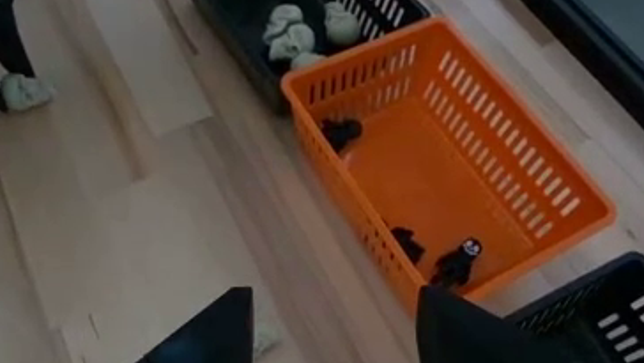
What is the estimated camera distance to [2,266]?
30.0 cm

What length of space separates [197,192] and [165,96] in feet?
0.248

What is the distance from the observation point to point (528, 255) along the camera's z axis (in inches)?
13.32

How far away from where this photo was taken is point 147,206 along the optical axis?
0.330 m

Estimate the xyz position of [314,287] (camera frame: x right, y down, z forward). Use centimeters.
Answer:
(-0.5, 5.9, 31.7)

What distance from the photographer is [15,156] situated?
13.24 inches

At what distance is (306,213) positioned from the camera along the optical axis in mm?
340

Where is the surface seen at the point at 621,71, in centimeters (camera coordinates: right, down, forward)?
(20.0, -7.3, 40.6)

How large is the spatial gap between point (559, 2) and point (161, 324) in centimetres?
35.7

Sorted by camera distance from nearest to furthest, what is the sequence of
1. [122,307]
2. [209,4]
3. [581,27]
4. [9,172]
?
[122,307]
[9,172]
[209,4]
[581,27]

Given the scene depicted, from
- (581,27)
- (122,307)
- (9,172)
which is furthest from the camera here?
(581,27)

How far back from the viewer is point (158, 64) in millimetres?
386

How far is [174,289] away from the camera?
30.6 centimetres

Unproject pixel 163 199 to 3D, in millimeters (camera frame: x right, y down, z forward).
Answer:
(-94, 11, 334)

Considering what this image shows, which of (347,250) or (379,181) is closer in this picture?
(347,250)

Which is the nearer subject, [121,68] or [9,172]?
[9,172]

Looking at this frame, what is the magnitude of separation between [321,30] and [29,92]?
200 millimetres

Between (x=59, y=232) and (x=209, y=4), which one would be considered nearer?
(x=59, y=232)

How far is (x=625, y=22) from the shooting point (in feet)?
5.078

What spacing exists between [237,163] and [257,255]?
63 millimetres

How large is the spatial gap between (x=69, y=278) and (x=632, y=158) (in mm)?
357

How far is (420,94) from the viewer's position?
15.11 inches

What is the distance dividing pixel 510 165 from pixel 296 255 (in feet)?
0.442
